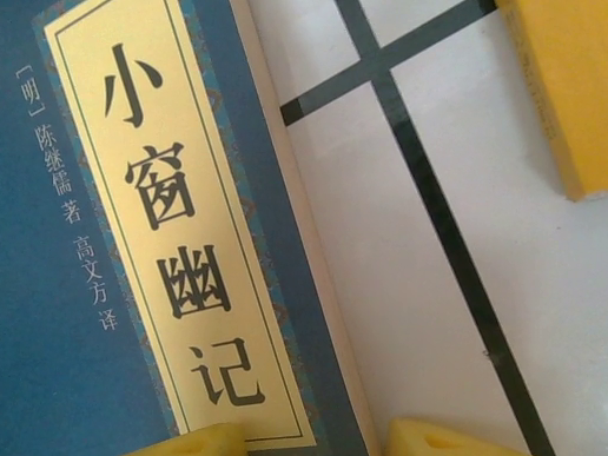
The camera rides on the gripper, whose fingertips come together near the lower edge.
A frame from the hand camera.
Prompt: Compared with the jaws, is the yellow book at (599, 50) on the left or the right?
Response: Right, that's it.

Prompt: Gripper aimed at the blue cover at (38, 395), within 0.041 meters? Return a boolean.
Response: false

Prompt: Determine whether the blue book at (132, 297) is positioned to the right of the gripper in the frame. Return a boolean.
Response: false

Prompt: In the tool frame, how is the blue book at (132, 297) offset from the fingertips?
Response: The gripper should go 0.036 meters to the left, 0.026 meters up and 0.013 meters forward.

